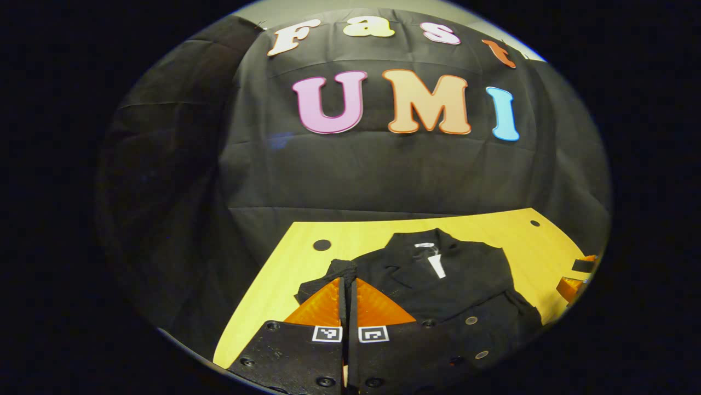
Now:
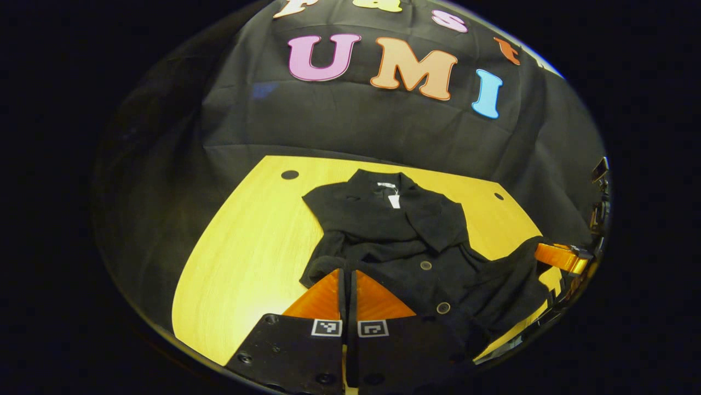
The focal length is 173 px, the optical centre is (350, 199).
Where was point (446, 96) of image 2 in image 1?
[466, 129]
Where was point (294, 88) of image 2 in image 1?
[312, 143]
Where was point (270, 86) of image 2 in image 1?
[285, 141]
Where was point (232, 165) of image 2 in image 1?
[260, 231]
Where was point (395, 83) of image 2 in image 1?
[414, 125]
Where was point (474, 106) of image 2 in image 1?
[495, 132]
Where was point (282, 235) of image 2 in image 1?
hidden
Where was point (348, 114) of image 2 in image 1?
[372, 168]
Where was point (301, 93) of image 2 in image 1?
[319, 149]
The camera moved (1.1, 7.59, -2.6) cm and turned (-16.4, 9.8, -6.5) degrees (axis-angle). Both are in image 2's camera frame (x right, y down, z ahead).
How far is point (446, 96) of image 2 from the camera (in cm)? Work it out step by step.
In image 1: (466, 129)
Lens distortion: too large to triangulate
Estimated depth ≈ 50.2 cm
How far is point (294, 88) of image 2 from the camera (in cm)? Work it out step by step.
In image 1: (312, 143)
Lens distortion: too large to triangulate
Estimated depth ≈ 52.7 cm
